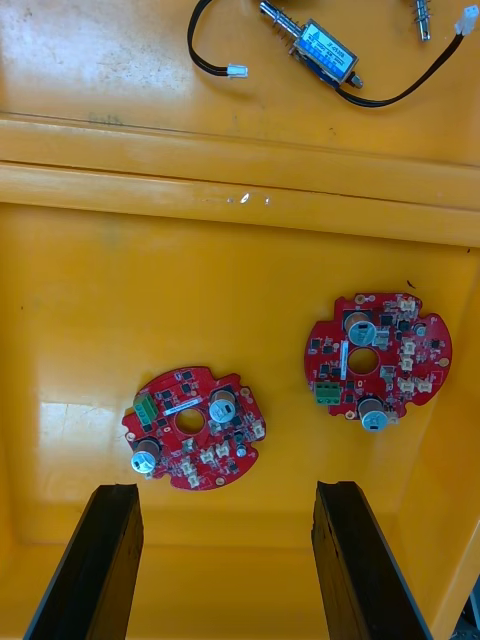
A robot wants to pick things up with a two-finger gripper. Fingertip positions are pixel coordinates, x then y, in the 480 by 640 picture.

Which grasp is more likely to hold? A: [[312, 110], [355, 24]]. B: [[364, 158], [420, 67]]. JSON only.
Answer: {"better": "A", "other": "misses"}

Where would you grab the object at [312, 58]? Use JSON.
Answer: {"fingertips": [[309, 103], [356, 33]]}

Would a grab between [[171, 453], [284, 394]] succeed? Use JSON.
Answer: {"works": false, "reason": "finger_hits_object"}

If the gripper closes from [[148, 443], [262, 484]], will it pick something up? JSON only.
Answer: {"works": false, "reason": "finger_hits_object"}

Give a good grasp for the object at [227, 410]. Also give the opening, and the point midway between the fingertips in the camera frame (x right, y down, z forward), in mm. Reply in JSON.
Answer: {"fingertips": [[149, 483], [266, 445]], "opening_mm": 90, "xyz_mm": [-17, 110, 280]}

